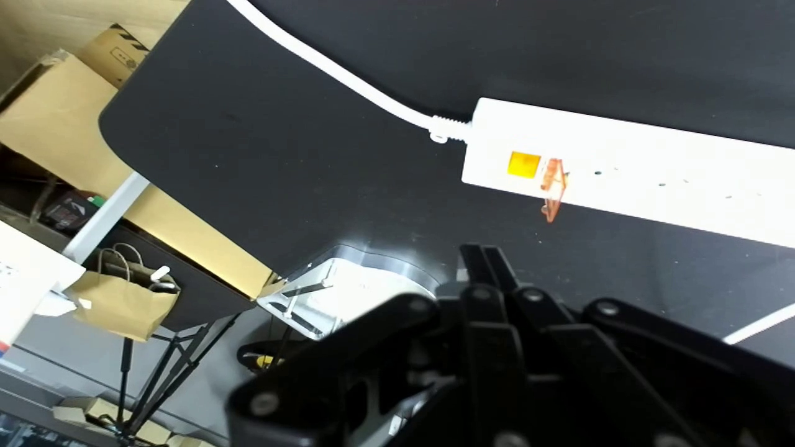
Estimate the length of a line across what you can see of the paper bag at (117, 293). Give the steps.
Physical size ≈ 24.2 cm
Edges: (89, 271), (158, 325)
Apparent size = √((158 - 89)² + (325 - 271)²) = 88 px
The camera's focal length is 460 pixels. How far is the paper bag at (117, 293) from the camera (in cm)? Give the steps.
Distance = focal length × physical size / apparent size = 460 × 24.2 / 88 = 126.5 cm
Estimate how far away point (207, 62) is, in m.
0.359
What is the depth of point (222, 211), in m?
0.520
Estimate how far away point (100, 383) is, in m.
1.712
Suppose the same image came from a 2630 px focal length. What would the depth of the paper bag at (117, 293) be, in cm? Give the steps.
Distance = focal length × physical size / apparent size = 2630 × 24.2 / 88 = 723.2 cm
